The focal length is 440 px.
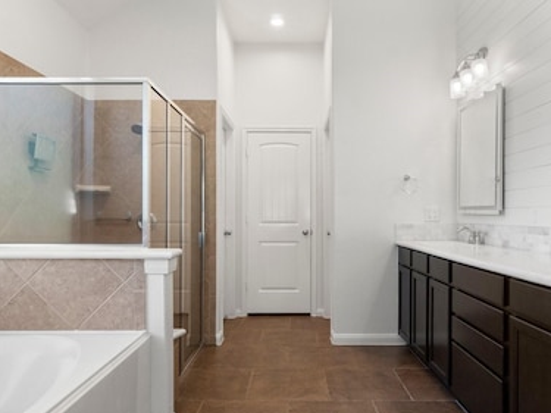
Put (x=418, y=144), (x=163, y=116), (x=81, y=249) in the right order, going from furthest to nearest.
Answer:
(x=418, y=144) > (x=163, y=116) > (x=81, y=249)

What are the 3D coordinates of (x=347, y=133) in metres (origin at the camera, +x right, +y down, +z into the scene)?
(0.59, -0.60, 3.53)

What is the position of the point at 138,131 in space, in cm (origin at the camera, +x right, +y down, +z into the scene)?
(-74, -41, 245)

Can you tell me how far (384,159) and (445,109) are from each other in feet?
2.13

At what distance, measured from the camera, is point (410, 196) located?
11.4 ft

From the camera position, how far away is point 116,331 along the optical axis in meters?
2.06

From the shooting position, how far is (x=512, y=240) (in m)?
2.57

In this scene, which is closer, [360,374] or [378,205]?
[360,374]

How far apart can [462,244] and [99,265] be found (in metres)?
2.32

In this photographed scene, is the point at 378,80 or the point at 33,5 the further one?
the point at 378,80

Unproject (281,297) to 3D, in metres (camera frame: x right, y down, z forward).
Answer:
(0.07, 0.96, 4.56)

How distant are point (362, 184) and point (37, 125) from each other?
89.6 inches

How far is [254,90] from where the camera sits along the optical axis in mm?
4603

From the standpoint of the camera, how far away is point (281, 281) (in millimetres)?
4573

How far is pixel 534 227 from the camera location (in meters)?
2.32

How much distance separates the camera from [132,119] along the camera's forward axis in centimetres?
249

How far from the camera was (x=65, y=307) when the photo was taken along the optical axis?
6.83 feet

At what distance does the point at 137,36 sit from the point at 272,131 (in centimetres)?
155

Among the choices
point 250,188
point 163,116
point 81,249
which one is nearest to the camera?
point 81,249

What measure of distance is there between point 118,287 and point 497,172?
2.35 meters

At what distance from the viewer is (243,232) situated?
4.58 meters

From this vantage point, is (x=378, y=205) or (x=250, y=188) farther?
(x=250, y=188)

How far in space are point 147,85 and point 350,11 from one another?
6.55 feet
